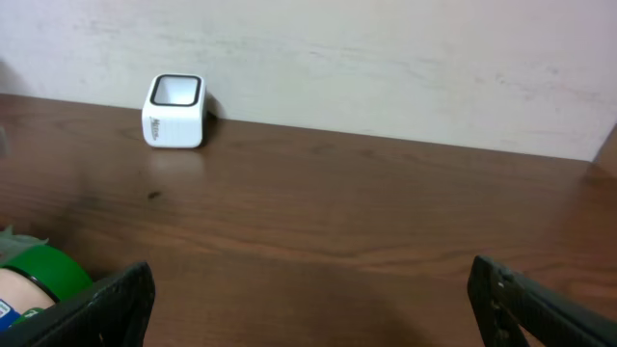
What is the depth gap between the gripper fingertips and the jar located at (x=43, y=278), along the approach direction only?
8.4 centimeters.
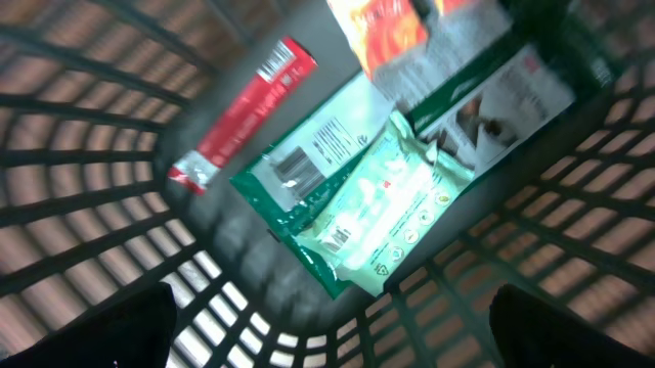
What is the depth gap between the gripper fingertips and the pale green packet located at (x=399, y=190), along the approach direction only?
15.7 centimeters.
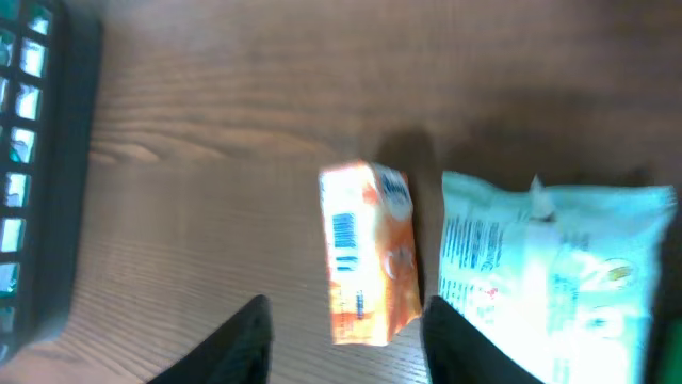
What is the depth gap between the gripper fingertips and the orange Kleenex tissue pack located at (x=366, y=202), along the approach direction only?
5.0 centimeters.
